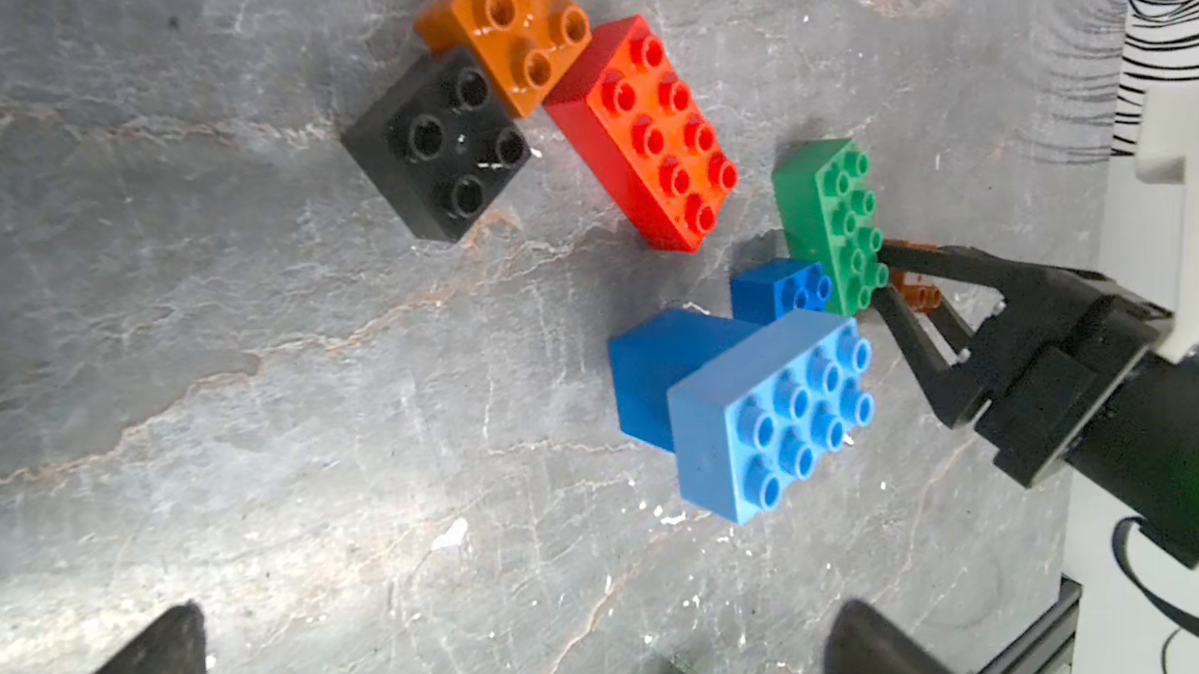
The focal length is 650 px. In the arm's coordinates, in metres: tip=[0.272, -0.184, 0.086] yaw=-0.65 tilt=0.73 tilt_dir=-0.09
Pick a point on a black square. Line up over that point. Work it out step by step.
Black square: at (442, 141)
Spot straight below the gripper: (313, 458)
Error right in the image ≈ 0.022 m
Error up in the image ≈ 0.070 m
Image right, in the arm's axes = (cos(yaw), sin(yaw)) = (cos(-0.65), sin(-0.65)) = (0.796, -0.605)
Image up, in the arm's axes = (-sin(yaw), cos(yaw)) = (0.605, 0.796)
Move = error right × image right + error up × image up = 0.022 × (0.796, -0.605) + 0.070 × (0.605, 0.796) = (0.060, 0.042) m
New position = tip + move = (0.272, -0.184) + (0.060, 0.042) = (0.332, -0.142) m
Length of the move = √(0.060² + 0.042²) = 0.073 m
Lined up already (within 0.02 m)? 0.073 ≥ 0.02, so no
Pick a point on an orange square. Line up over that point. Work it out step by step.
Orange square: at (509, 19)
Spot straight below the gripper: (313, 458)
Error right in the image ≈ 0.043 m
Error up in the image ≈ 0.098 m
Image right, in the arm's axes = (cos(yaw), sin(yaw)) = (cos(-0.65), sin(-0.65)) = (0.796, -0.605)
Image up, in the arm's axes = (-sin(yaw), cos(yaw)) = (0.605, 0.796)
Move = error right × image right + error up × image up = 0.043 × (0.796, -0.605) + 0.098 × (0.605, 0.796) = (0.094, 0.052) m
New position = tip + move = (0.272, -0.184) + (0.094, 0.052) = (0.366, -0.132) m
Length of the move = √(0.094² + 0.052²) = 0.107 m
Lined up already (within 0.02 m)? 0.107 ≥ 0.02, so no
